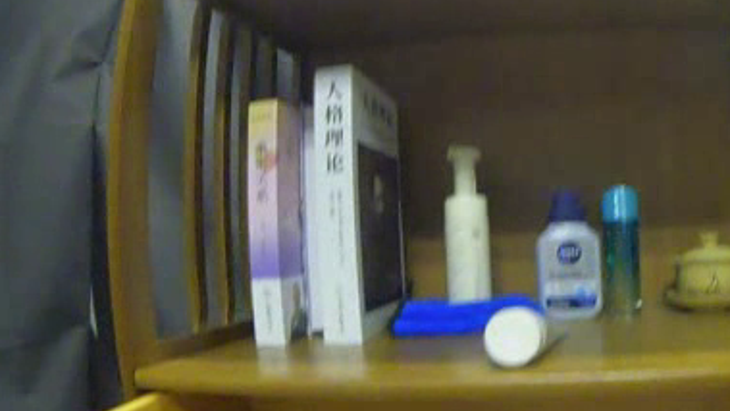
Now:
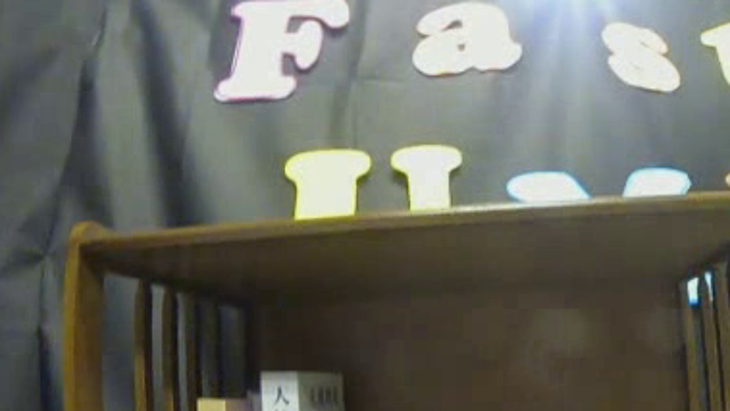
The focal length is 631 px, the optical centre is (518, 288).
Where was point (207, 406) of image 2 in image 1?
[257, 111]
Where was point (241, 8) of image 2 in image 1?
out of view
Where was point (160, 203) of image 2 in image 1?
hidden
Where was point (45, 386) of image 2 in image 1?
[94, 188]
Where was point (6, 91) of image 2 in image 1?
out of view
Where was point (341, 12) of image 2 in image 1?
out of view
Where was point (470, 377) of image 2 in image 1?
[528, 118]
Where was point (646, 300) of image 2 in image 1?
[705, 50]
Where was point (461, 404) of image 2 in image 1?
[518, 145]
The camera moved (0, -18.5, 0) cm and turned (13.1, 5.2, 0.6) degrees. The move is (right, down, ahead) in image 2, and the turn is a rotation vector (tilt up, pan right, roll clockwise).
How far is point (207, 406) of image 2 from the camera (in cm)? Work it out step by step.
Match in image 1: (257, 111)
Lens distortion: too large to triangulate
Depth ≈ 53.4 cm
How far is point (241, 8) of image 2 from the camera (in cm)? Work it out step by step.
Match in image 1: out of view, so can't triangulate
Depth ≈ 129.2 cm
